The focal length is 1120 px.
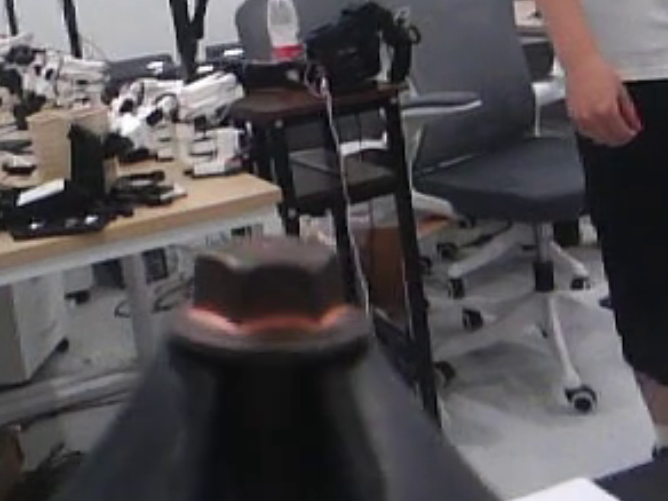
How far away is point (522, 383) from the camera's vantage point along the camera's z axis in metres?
2.793

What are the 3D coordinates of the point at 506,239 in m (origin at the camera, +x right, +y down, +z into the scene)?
(0.495, -0.036, 3.297)

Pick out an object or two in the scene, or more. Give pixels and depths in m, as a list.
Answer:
- copper bolt (268, 293): 0.109 m

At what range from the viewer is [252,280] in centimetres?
10.8

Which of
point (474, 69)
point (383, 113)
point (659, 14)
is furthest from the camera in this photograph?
point (474, 69)

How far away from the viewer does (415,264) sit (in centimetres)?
237.3

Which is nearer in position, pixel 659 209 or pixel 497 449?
pixel 659 209

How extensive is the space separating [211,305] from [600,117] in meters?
1.455

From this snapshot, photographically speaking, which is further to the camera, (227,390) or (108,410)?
(108,410)

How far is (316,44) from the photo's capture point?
212.8cm

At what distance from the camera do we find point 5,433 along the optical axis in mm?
2273

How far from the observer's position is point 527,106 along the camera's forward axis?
286.5 centimetres

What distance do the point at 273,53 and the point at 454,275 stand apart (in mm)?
1309

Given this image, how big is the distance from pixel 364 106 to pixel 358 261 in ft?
1.839

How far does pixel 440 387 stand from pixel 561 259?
54.4cm

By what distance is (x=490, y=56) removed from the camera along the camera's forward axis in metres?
2.788

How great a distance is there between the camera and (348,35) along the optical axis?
214.0 cm

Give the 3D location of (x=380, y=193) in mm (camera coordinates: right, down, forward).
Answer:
(95, -116, 2290)
